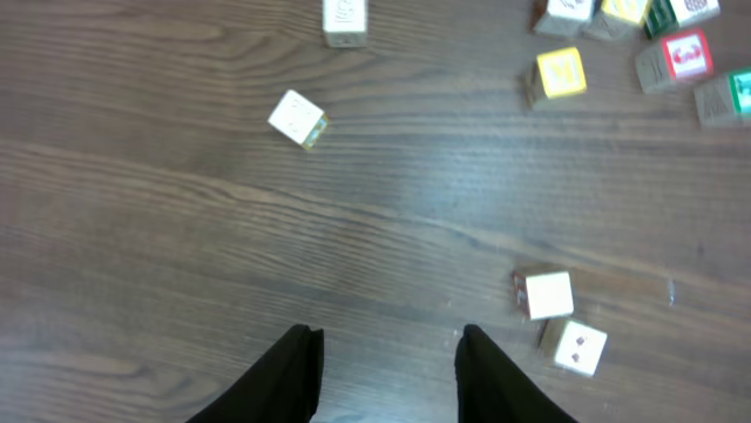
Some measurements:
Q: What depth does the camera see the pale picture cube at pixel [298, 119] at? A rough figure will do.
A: Roughly 28 cm.
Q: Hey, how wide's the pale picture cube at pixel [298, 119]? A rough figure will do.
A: I'd put it at 4 cm.
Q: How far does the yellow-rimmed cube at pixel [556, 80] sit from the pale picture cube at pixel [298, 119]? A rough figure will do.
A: Estimated: 19 cm.
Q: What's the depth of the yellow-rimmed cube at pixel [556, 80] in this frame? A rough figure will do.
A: Somewhere near 27 cm.
